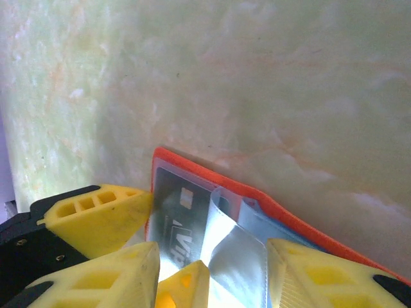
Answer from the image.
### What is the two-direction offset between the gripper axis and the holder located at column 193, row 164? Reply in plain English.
Pointing the fingers straight at the holder located at column 193, row 164 calls for a shift of 1.0 centimetres left and 0.8 centimetres up.

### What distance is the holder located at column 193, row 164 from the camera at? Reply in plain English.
The image puts the holder located at column 193, row 164 at a depth of 14.2 centimetres.

